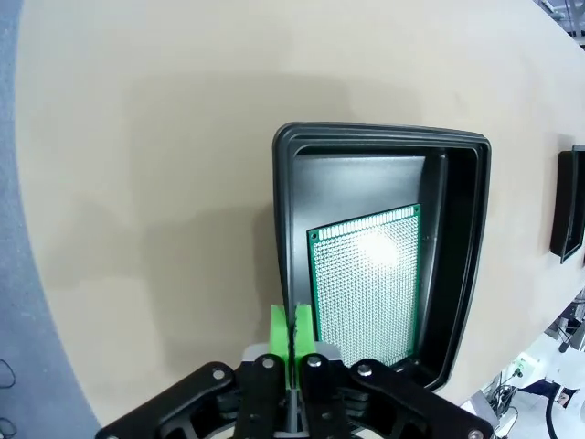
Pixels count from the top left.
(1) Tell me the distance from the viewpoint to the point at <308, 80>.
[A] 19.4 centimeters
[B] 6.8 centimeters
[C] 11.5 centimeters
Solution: [A]
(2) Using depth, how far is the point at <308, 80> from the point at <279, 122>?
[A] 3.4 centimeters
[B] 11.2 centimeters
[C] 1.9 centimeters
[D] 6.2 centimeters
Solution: [A]
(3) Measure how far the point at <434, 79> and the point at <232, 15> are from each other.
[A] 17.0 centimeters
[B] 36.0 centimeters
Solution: [A]
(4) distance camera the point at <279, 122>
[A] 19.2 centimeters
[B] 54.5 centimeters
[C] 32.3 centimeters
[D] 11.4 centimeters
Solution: [A]
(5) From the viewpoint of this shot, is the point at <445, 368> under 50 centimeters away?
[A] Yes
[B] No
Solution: [A]
